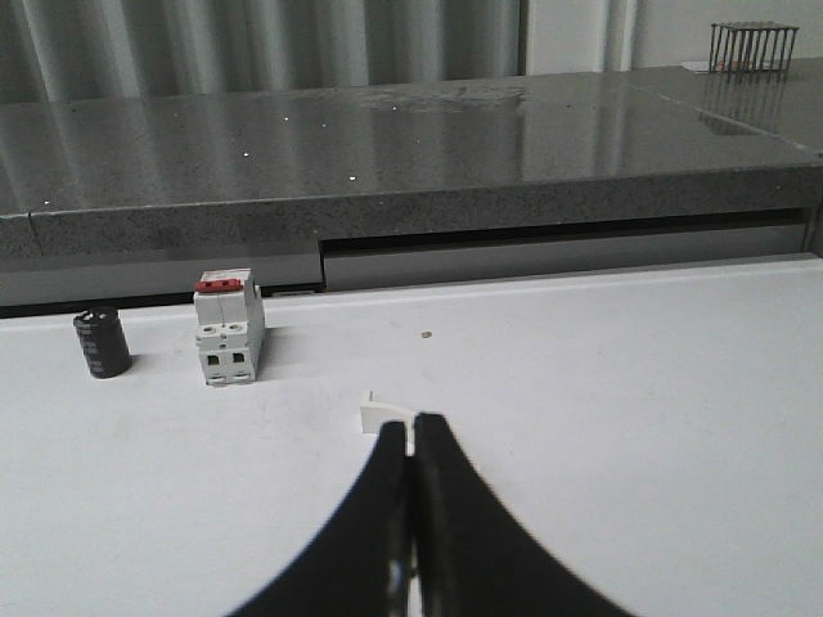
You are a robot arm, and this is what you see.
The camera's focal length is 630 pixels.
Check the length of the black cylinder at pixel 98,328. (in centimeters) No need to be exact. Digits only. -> 5
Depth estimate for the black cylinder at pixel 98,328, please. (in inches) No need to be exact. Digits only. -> 18
